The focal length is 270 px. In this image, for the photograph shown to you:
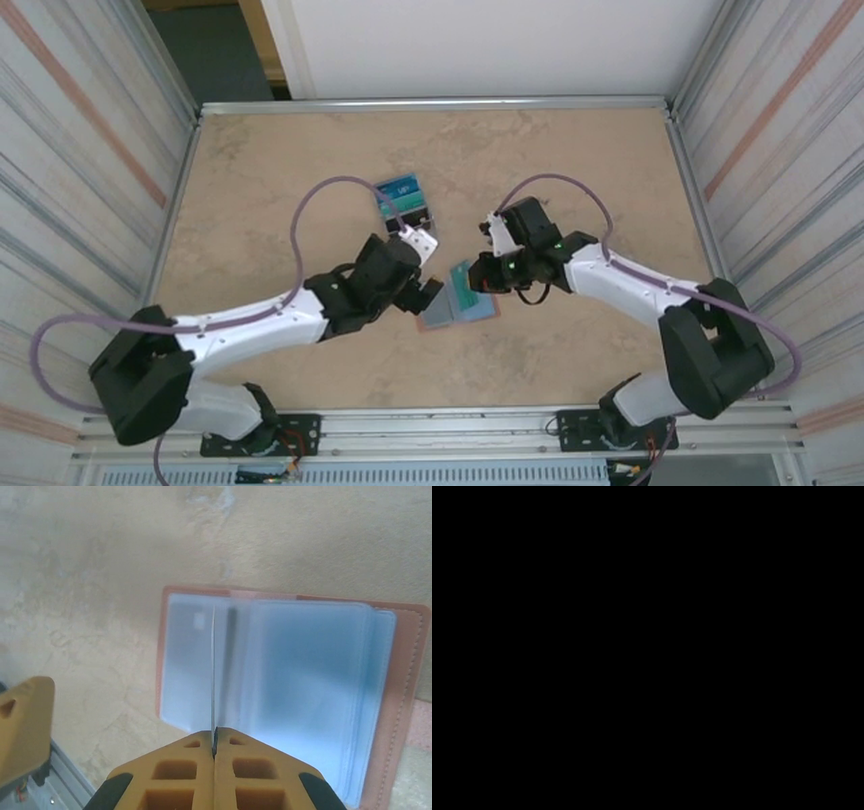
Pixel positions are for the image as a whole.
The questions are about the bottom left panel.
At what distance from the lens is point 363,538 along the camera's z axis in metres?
0.12

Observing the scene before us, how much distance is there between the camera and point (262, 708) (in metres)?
0.15

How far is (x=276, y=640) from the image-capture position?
0.15m

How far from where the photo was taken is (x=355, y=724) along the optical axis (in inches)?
4.89

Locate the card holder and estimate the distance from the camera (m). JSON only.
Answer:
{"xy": [410, 689], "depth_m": 0.119}

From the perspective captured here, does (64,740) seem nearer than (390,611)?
No

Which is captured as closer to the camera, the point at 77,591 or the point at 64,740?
the point at 77,591

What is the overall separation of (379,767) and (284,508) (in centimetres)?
14.1

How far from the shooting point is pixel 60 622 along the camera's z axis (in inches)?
12.09

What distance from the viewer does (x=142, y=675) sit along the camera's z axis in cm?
22.8

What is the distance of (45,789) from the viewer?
368 millimetres

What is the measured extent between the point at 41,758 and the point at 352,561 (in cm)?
16.3

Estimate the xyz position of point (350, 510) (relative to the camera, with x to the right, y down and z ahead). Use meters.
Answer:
(0.065, -0.066, 0.127)

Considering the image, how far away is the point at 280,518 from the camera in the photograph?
147 millimetres

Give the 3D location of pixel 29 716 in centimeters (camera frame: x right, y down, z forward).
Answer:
(-6.8, 2.6, 9.7)

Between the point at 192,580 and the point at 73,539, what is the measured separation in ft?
0.56

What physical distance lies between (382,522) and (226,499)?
91 millimetres

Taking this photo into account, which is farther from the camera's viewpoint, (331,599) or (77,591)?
(77,591)
